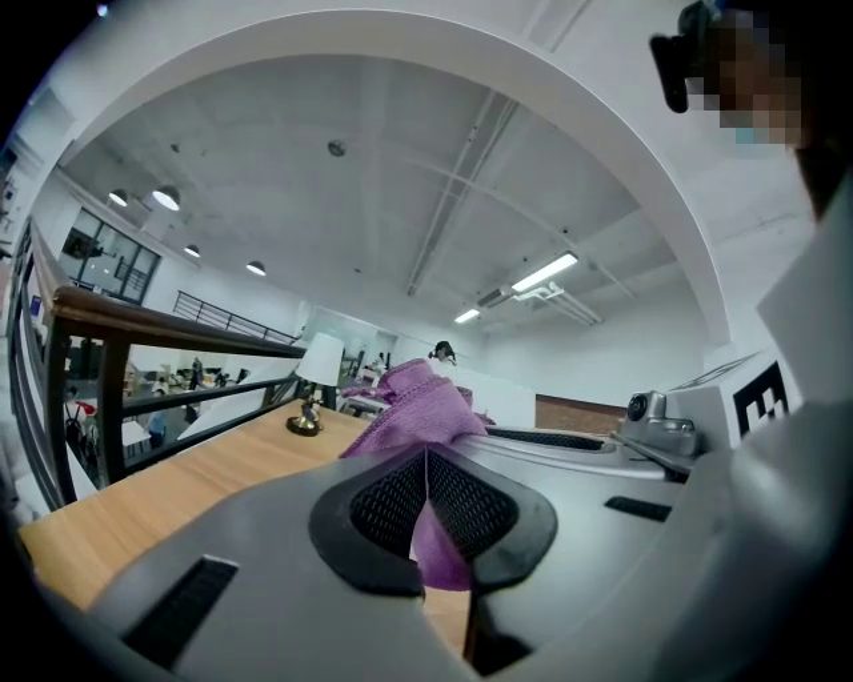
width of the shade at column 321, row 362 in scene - 13.1 cm.
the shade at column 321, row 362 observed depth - 67.4 cm.
